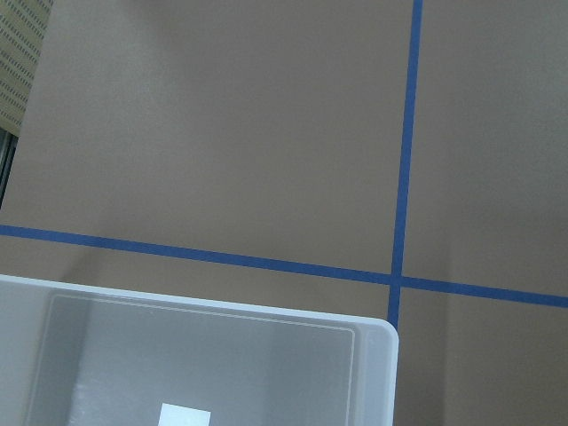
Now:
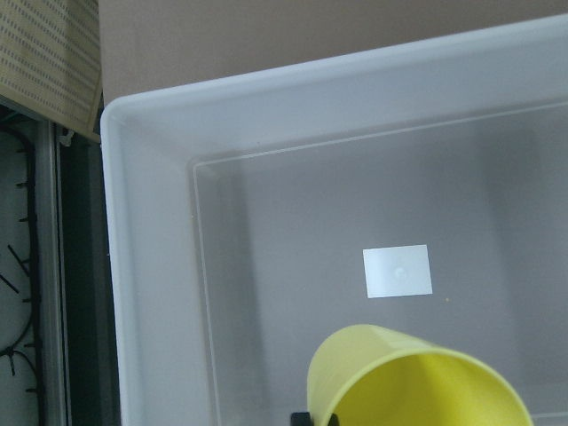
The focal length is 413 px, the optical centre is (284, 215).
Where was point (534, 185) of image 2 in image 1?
[302, 386]
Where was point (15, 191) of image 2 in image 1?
out of view
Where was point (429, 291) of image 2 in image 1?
out of view
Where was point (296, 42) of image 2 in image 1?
[165, 217]
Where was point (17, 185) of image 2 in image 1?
out of view
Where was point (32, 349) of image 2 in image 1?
out of view
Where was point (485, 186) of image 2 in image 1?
[267, 377]
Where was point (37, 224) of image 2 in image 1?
out of view
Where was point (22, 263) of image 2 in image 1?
out of view
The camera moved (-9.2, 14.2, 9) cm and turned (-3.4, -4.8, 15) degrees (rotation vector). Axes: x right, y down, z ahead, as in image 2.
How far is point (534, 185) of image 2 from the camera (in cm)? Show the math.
In image 1: (302, 386)
Lens distortion: small
Corrected for the turn = (302, 386) rotated by (3.4, 4.8, -15) degrees = (376, 345)
Shift in y = 345 - 185 = 160 px
Pixels from centre = 345 - 215 = 130 px
Depth = (focal length × move down - pixels from centre × move ahead) / shift = (413 × 14.2 - 130 × 9) / 160 = (5864.6 - 1170) / 160 = 4694.6 / 160 = 29.3 cm
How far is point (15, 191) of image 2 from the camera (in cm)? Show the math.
In image 1: out of view, so can't triangulate
Depth by eye ≈ 115.8 cm
